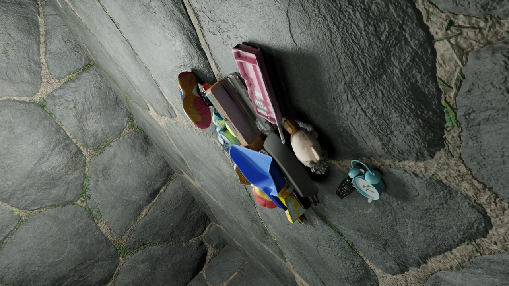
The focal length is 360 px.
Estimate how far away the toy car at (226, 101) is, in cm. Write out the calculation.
Opposite edges: (214, 83), (245, 123)
Actual size across the line of sight ≈ 16.8 cm
Size in the image = sqrt((245 - 214)^2 + (123 - 83)^2) = 51 px
Distance from the camera = focal length * actual size / size in the image = 360 * 16.8 / 51 = 118.6 cm
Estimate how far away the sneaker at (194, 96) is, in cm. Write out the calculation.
Opposite edges: (181, 72), (205, 129)
Actual size across the line of sight ≈ 21.7 cm
Size in the image = sqrt((205 - 181)^2 + (129 - 72)^2) = 62 px
Distance from the camera = focal length * actual size / size in the image = 360 * 21.7 / 62 = 126.0 cm
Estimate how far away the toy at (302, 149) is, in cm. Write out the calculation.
Opposite edges: (293, 119), (321, 175)
Actual size across the line of sight ≈ 16.1 cm
Size in the image = sqrt((321 - 293)^2 + (175 - 119)^2) = 63 px
Distance from the camera = focal length * actual size / size in the image = 360 * 16.1 / 63 = 92.0 cm
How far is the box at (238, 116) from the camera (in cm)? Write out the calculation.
Opposite edges: (218, 80), (261, 148)
Actual size across the line of sight ≈ 24.5 cm
Size in the image = sqrt((261 - 218)^2 + (148 - 80)^2) = 80 px
Distance from the camera = focal length * actual size / size in the image = 360 * 24.5 / 80 = 110.2 cm
